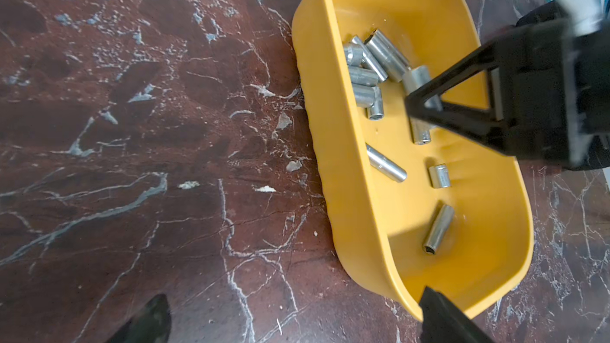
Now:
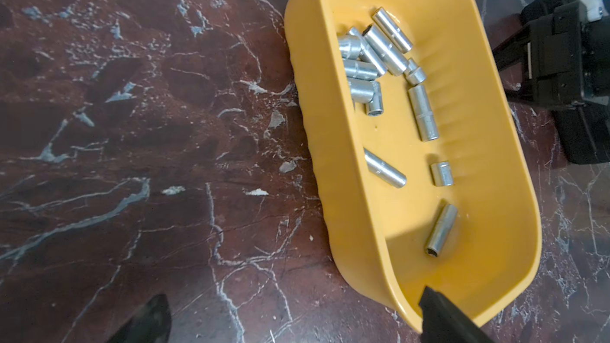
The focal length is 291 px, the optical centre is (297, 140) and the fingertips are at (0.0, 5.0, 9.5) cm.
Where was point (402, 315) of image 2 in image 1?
[402, 307]
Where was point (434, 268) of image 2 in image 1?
[431, 265]
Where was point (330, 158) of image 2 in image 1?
[334, 158]
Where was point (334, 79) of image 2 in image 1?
[339, 83]
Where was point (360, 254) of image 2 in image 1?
[362, 247]
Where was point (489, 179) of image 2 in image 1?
[484, 182]
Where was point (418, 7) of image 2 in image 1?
[417, 19]
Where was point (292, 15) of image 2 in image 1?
[299, 24]
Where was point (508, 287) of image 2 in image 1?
[500, 282]
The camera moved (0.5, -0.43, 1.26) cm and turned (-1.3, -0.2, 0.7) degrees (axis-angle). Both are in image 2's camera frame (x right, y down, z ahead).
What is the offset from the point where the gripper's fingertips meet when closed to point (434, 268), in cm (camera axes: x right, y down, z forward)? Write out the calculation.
Same point in image 1: (431, 265)
Lens distortion: small
With the camera's turn undone = (431, 265) rotated by (1.3, 0.2, -0.7) degrees = (432, 256)
Disparity in y = 256 - 268 = -12 px
Pixels from centre = 256 - 140 = 116 px
Depth = (focal length × move down - pixels from centre × move ahead) / disparity = (291 × (-0.43) - 116 × 1.26) / (-12) = (-125.13 - 146.16) / (-12) = -271.29 / (-12) = 22.6 cm
Right of the camera ≈ 10.6 cm
Down from the camera ≈ 9.3 cm
Offset = (right, down, depth) - fingertips = (10.6, 9.3, 22.6) - (0.0, 5.0, 9.5) = (10.6, 4.3, 13.1) cm
Would closing now pinch that exact spot? no
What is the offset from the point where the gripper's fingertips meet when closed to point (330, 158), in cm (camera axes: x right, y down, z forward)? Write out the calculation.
Same point in image 1: (334, 158)
Lens distortion: small
With the camera's turn undone = (334, 158) rotated by (1.3, 0.2, -0.7) degrees = (335, 151)
Disparity in y = 151 - 158 = -7 px, too small to triangulate
Depth by eye ≈ 17.5 cm
Right of the camera = (x - centre x) × depth / focal length = (330 - 297) × 17.5 / 291 = 2.0 cm
Down from the camera = (y - centre y) × depth / focal length = (158 - 140) × 17.5 / 291 = 1.1 cm
Offset = (right, down, depth) - fingertips = (2.0, 1.1, 17.5) - (0.0, 5.0, 9.5) = (2.0, -3.9, 8.0) cm
Would closing now pinch that exact spot? no
